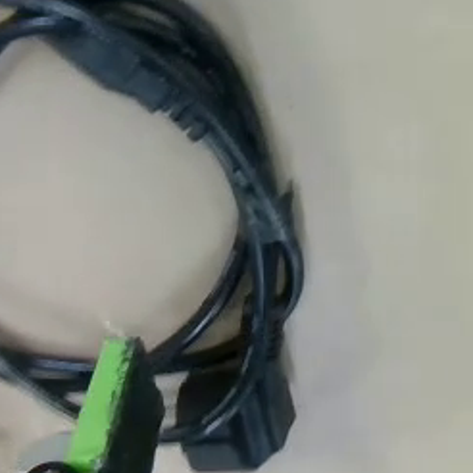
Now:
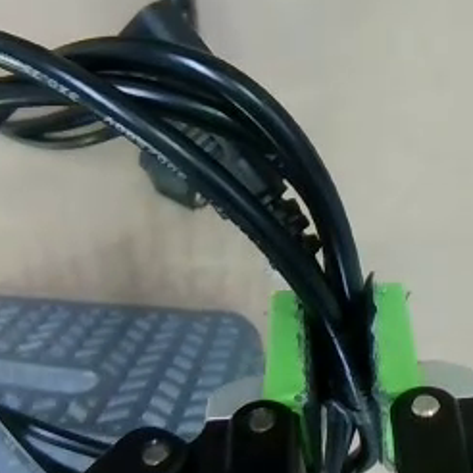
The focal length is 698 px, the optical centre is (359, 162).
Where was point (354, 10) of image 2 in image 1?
[28, 216]
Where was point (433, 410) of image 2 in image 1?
on the gripper
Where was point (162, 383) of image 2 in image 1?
out of view
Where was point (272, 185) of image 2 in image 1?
on the gripper
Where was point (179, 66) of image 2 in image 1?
moved
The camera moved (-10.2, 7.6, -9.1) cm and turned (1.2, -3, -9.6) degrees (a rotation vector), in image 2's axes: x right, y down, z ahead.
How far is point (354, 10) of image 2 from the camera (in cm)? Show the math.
Same point in image 1: (28, 216)
Lens distortion: too large to triangulate
Depth ≈ 32.0 cm
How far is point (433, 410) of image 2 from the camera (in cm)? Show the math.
Same point in image 1: it moves with the camera, so can't triangulate
Depth ≈ 10.6 cm
